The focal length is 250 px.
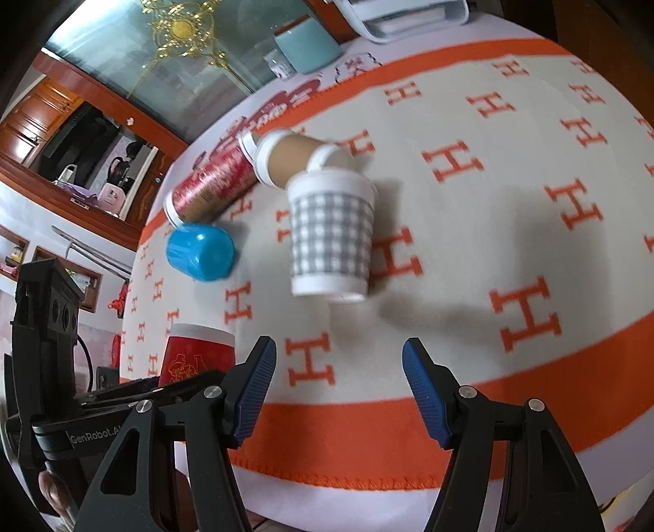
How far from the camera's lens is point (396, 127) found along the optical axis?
242mm

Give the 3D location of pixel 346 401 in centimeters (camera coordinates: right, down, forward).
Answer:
(0.6, 9.3, 18.1)

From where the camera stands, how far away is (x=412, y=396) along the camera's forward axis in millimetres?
159

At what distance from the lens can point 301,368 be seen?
0.683 feet

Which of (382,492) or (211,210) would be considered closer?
(382,492)

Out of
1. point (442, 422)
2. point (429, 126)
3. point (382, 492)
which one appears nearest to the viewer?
point (442, 422)

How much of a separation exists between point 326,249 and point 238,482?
271 millimetres

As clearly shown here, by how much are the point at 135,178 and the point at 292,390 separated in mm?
1898

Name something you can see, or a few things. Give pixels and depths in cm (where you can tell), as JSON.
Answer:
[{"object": "white tray", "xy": [408, 16]}, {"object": "grey-checked paper cup", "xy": [331, 242], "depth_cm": 16.2}]

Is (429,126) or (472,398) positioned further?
(429,126)

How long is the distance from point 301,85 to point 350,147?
31.2cm

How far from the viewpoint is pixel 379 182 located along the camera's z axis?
0.228 m

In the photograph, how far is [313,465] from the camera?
0.173 metres

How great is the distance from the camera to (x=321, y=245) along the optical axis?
16.2cm

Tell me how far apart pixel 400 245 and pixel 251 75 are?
749 millimetres

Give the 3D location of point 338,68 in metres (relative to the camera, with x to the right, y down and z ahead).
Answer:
(0.000, -0.425, 0.370)

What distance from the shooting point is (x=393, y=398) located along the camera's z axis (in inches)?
6.49

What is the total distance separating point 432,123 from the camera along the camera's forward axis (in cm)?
22.1
